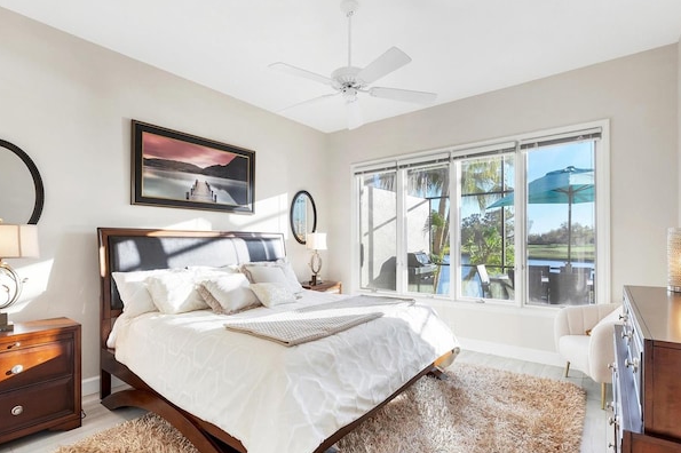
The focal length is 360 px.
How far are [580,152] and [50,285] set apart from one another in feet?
16.3

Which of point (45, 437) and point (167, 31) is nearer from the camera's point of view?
point (45, 437)

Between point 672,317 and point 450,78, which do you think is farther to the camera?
point 450,78

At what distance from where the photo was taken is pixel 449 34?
302cm

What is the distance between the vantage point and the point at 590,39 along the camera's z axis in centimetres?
312

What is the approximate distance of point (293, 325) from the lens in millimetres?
2347

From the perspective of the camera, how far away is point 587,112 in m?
3.62

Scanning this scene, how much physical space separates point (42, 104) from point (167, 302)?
6.08 ft

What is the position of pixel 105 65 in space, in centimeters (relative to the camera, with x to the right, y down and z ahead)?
(-207, -142, 324)

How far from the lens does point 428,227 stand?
4.76m

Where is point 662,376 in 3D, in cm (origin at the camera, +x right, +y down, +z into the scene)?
(81, 38, 91)

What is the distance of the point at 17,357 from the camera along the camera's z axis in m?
2.33

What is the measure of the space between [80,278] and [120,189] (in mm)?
848

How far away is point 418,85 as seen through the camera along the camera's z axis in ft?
13.0

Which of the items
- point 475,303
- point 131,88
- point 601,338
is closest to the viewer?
point 601,338

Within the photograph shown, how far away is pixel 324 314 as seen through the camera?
2.78 metres

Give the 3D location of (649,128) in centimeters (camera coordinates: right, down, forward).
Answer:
(278, -88, 330)

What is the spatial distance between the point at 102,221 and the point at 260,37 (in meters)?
2.10

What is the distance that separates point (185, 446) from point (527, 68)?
4.28 metres

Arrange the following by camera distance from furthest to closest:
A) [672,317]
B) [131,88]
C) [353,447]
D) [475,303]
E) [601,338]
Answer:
1. [475,303]
2. [131,88]
3. [601,338]
4. [353,447]
5. [672,317]

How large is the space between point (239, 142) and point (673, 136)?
4290 millimetres

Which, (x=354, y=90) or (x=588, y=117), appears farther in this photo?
(x=588, y=117)

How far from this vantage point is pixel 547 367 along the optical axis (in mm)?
3674
